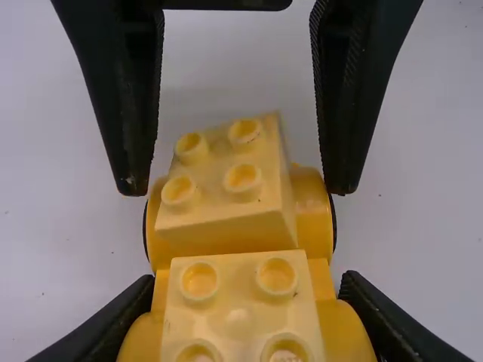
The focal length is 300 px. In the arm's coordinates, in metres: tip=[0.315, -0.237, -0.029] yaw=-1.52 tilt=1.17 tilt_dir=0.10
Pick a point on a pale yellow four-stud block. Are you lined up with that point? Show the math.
Pale yellow four-stud block: pixel (238, 302)
Where the gripper would land if lowered vertically: (249, 290)
Offset right in the picture ≈ 0.001 m
Offset up in the picture ≈ -0.015 m
Picture right, in the arm's axes = (cos(yaw), sin(yaw)) = (cos(-1.52), sin(-1.52)) = (0.051, -0.999)
Picture up, in the arm's axes = (-sin(yaw), cos(yaw)) = (0.999, 0.051)
Move = offset right * picture right + offset up * picture up = 0.001 * (0.051, -0.999) + (-0.015) * (0.999, 0.051) = (-0.015, -0.002) m
Goal = tip + move = (0.315, -0.237) + (-0.015, -0.002) = (0.300, -0.239) m
Length of the move = sqrt((-0.015)^2 + (-0.002)^2) = 0.015 m
Lined up (within 0.02 m)? 0.015 < 0.02, so yes
